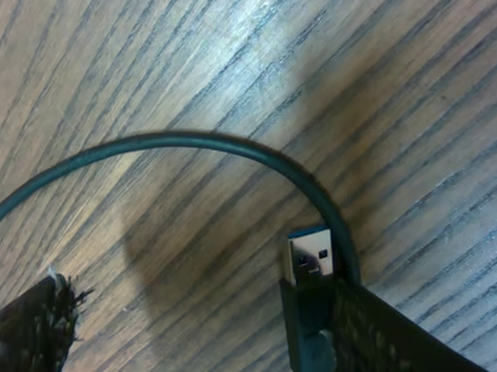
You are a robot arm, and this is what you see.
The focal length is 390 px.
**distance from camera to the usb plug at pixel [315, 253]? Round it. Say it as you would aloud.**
four inches

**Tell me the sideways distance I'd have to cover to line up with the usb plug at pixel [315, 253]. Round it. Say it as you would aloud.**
one inch right

